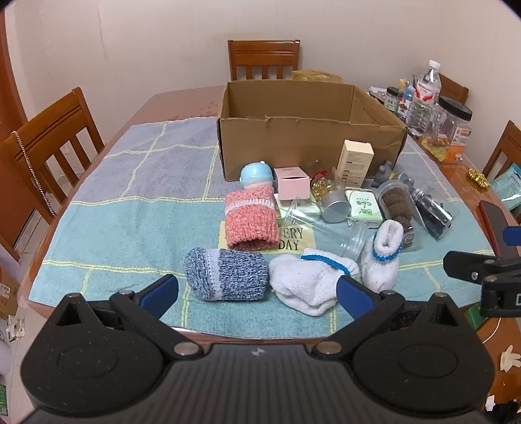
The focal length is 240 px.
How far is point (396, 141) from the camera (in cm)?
32.4
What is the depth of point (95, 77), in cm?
108.0
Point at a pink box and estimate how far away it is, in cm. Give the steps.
Pixel: (292, 180)
Opposite edges: (276, 184), (309, 182)
Span in pixels = √((309 - 276)² + (184 - 182)²) = 33 px
Real span ≈ 4.1 cm
Depth = focal length × real span / span in pixels = 240 × 4.1 / 33 = 29.8 cm
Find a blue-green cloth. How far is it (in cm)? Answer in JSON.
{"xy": [152, 201], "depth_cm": 34.4}
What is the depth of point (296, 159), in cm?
34.5
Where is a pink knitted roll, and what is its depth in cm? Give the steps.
Pixel: (250, 221)
Opposite edges: (225, 223), (275, 215)
Span in pixels = √((275 - 225)² + (223 - 215)²) = 51 px
Real span ≈ 6.0 cm
Depth = focal length × real span / span in pixels = 240 × 6.0 / 51 = 28.2 cm
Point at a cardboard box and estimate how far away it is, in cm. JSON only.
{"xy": [281, 122], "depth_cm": 29.9}
